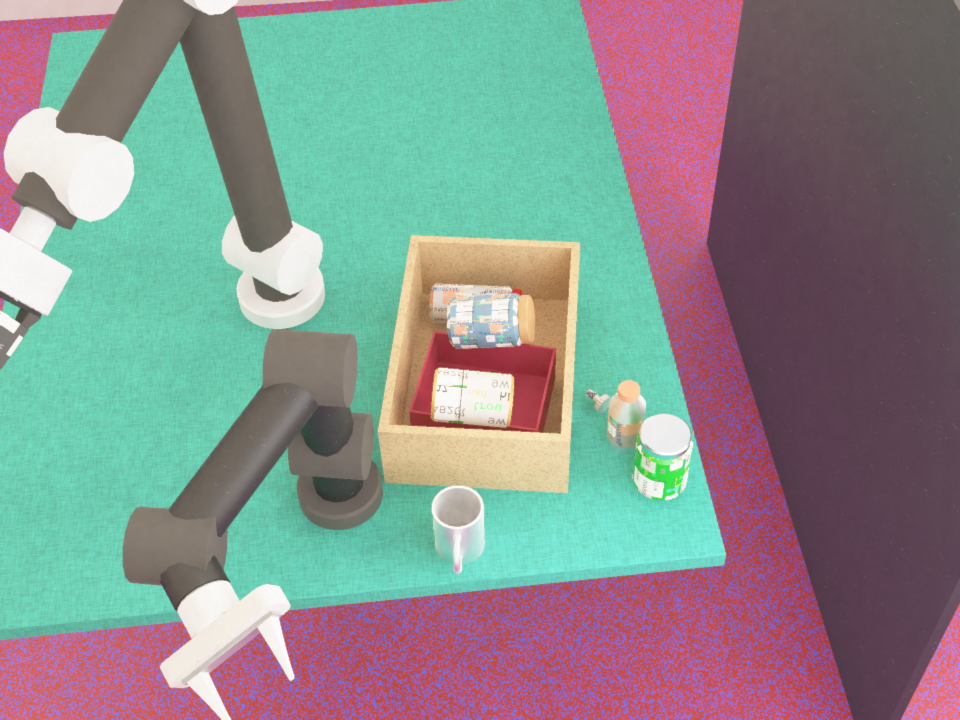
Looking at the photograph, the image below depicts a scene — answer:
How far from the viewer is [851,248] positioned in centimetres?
218.8

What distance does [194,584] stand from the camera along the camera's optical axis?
148.2cm

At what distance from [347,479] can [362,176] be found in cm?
70.7

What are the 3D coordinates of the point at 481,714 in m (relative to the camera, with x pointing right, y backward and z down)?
(0.003, -2.445, 0.664)

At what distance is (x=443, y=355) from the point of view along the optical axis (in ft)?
6.496

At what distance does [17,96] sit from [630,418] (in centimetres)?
253.8

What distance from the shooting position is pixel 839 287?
226.8cm

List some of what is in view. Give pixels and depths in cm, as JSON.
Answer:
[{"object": "can", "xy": [472, 397], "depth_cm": 177.8}, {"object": "mug", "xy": [458, 513], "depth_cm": 178.9}]

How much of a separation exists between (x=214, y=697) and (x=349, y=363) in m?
0.416

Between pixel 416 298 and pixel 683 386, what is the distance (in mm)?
1095

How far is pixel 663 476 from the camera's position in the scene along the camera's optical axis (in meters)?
1.777

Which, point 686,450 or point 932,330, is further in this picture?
point 932,330

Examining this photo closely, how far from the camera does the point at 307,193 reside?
2256 millimetres

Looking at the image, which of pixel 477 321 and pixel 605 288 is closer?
pixel 477 321

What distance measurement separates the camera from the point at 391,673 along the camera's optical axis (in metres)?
2.503

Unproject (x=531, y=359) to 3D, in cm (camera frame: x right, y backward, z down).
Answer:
(7.7, -194.4, -0.1)

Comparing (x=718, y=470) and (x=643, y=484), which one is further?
(x=718, y=470)

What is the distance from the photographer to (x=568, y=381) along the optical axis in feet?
5.956
